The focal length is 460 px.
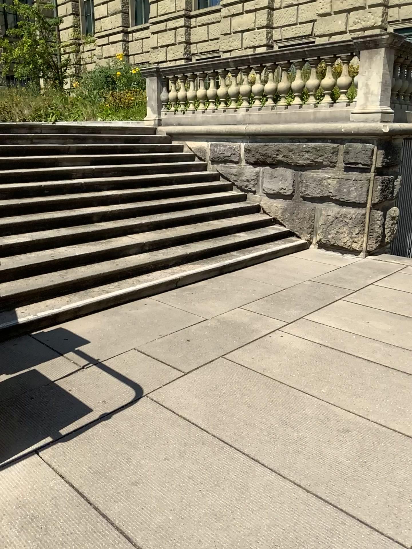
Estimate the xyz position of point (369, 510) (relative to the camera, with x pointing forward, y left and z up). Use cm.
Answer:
(202, -73, -107)

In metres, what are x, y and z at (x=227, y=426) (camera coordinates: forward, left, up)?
(2.59, -0.13, -0.90)

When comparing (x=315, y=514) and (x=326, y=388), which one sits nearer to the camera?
(x=315, y=514)

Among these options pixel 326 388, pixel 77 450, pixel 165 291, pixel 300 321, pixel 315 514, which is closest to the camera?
pixel 315 514

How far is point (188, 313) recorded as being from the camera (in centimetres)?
431

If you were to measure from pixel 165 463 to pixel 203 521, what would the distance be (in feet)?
1.32

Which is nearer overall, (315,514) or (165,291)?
(315,514)

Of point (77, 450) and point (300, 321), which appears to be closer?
point (77, 450)

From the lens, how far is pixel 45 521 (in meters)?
1.94

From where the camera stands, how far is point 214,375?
3166 millimetres

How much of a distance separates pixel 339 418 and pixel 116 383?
143 cm

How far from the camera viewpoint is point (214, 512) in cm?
199

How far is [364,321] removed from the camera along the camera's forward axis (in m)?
4.09

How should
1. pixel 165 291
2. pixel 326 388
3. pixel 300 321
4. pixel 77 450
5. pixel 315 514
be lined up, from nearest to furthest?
pixel 315 514 < pixel 77 450 < pixel 326 388 < pixel 300 321 < pixel 165 291

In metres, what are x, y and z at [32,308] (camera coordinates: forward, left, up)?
(4.21, 1.59, -0.37)

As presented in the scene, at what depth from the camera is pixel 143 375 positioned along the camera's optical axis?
10.4 feet

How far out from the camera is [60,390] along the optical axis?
116 inches

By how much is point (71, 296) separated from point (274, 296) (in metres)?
2.07

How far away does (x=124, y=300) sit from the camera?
15.3 ft

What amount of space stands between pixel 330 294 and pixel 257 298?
30.4 inches

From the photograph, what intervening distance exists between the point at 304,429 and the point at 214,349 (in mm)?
1140

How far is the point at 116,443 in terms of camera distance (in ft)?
7.97

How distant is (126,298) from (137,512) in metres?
2.87
